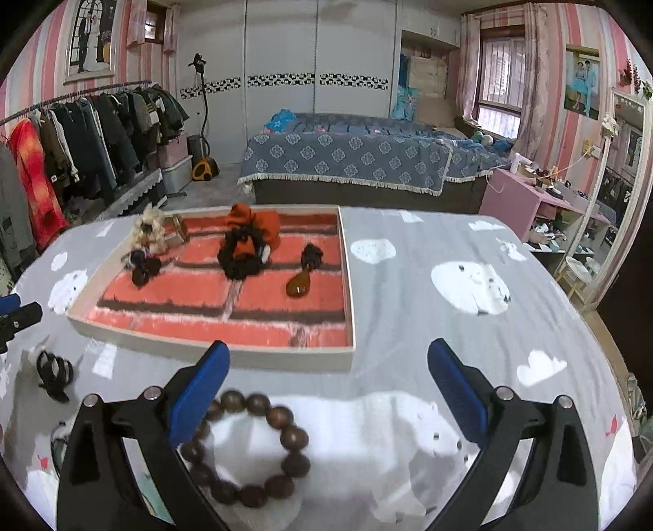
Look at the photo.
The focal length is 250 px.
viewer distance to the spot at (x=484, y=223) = 15.9 inches
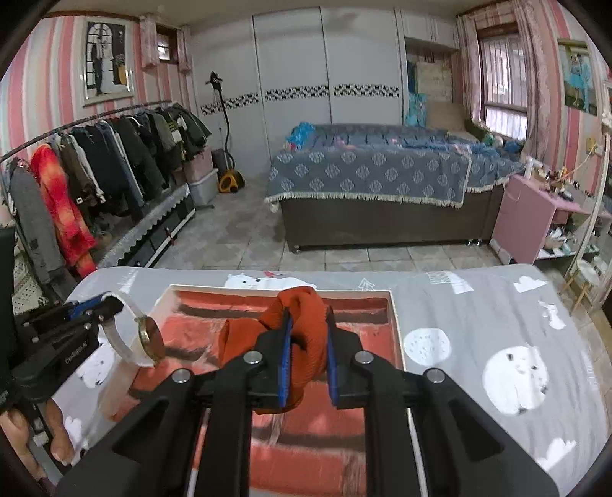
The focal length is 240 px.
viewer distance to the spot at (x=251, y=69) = 97.3 inches
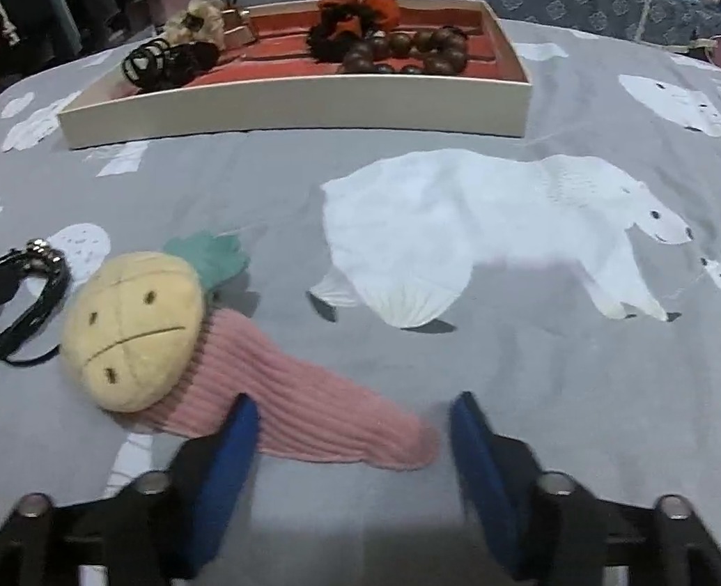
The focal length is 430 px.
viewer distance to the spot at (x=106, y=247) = 7.5 inches
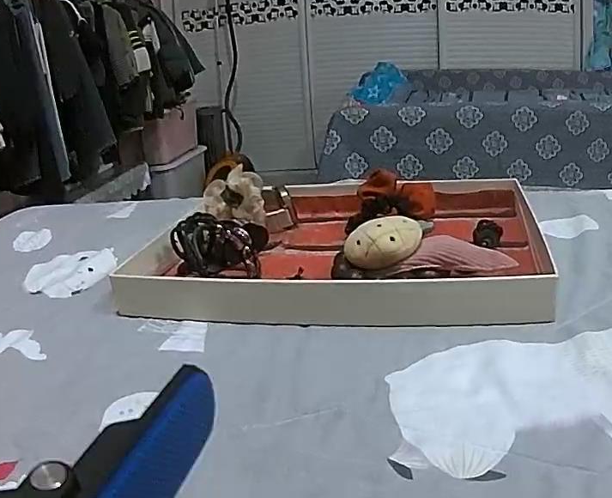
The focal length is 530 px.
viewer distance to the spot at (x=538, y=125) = 60.9 inches
